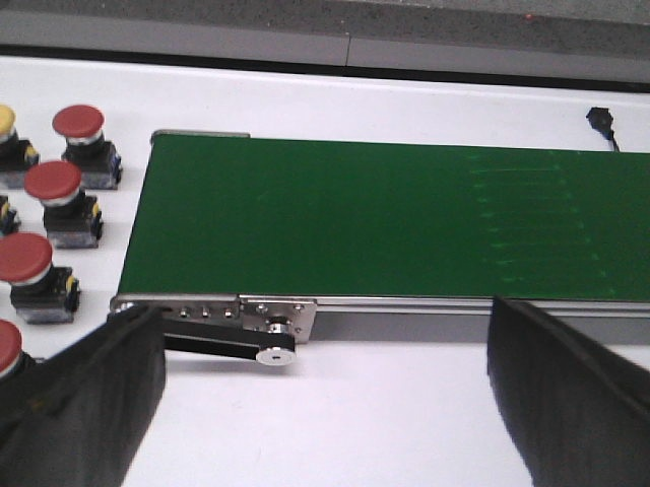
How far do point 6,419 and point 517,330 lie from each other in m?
0.086

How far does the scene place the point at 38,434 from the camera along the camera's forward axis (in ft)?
0.213

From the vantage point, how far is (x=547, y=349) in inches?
3.49

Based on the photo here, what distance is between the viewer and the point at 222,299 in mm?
322

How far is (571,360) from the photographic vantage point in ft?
0.269

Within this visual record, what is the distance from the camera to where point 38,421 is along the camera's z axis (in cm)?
6.5

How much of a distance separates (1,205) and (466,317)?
36.4 centimetres

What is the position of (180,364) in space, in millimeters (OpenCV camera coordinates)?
(-106, 105, 364)

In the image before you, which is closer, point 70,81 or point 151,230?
point 151,230

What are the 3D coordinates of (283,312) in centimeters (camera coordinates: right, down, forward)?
(-2.9, 6.3, 33.8)

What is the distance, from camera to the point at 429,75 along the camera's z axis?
60.0 centimetres

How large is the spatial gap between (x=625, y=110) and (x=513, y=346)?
0.614 meters

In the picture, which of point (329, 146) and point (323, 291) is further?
point (329, 146)

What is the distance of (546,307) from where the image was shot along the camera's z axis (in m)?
0.351

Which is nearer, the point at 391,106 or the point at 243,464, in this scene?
the point at 243,464

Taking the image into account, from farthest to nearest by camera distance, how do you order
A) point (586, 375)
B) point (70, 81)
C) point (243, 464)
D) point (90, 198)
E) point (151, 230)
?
point (70, 81) → point (90, 198) → point (151, 230) → point (243, 464) → point (586, 375)

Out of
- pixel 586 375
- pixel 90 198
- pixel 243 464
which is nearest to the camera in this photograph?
pixel 586 375

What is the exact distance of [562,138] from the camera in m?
0.559

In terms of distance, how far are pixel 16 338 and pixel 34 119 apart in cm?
28.8

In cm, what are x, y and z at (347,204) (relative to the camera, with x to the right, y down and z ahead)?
(1.7, -1.3, 38.3)

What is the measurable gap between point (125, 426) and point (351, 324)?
30.3 centimetres

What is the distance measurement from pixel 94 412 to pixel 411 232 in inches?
12.22

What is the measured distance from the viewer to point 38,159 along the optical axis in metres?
0.444
